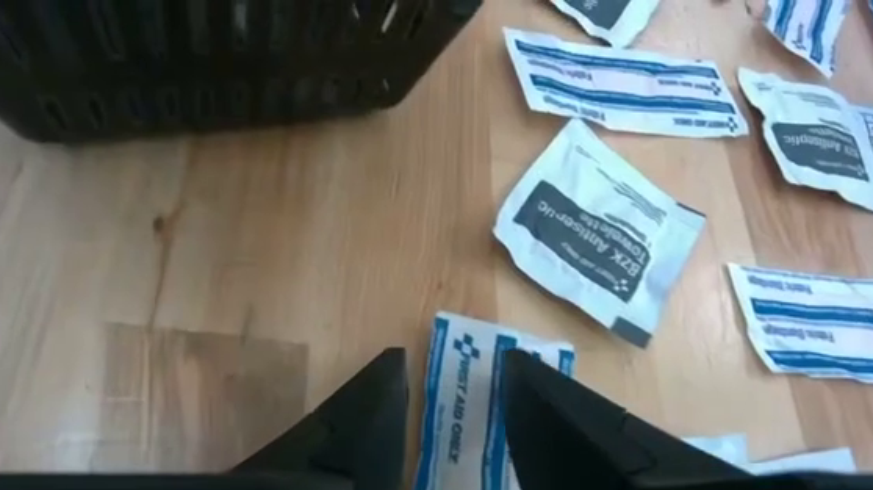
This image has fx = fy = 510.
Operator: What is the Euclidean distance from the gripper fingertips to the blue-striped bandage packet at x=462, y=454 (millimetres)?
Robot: roughly 17 millimeters
